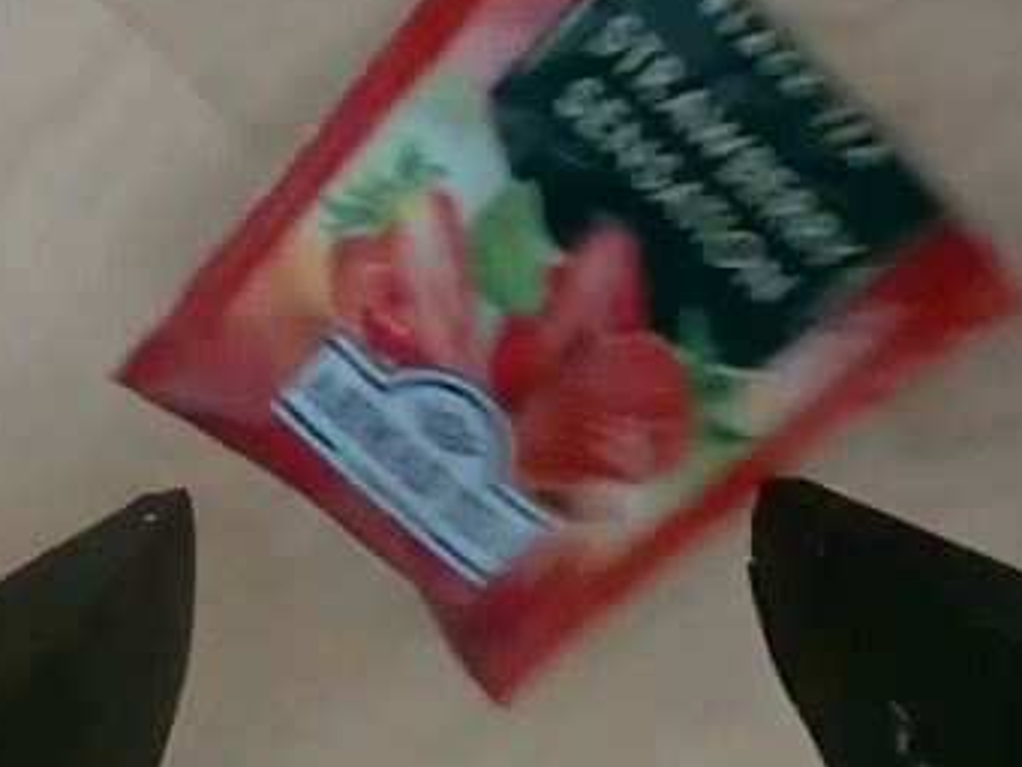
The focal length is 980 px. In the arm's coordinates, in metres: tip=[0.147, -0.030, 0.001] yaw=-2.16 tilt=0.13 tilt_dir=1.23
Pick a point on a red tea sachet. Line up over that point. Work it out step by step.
Red tea sachet: at (563, 302)
Going straight down, the gripper lands at: (468, 471)
Offset right in the image: about 0.010 m
Offset up in the image: about 0.021 m
Image right, in the arm's axes = (cos(yaw), sin(yaw)) = (cos(-2.16), sin(-2.16)) = (-0.556, -0.831)
Image up, in the arm's axes = (-sin(yaw), cos(yaw)) = (0.831, -0.556)
Move = offset right * image right + offset up * image up = 0.010 * (-0.556, -0.831) + 0.021 * (0.831, -0.556) = (0.012, -0.020) m
Goal = tip + move = (0.147, -0.030) + (0.012, -0.020) = (0.159, -0.050) m
Distance to move = sqrt(0.012^2 + (-0.020)^2) = 0.023 m
Lined up before the move (within 0.02 m)? 0.023 >= 0.02, so no
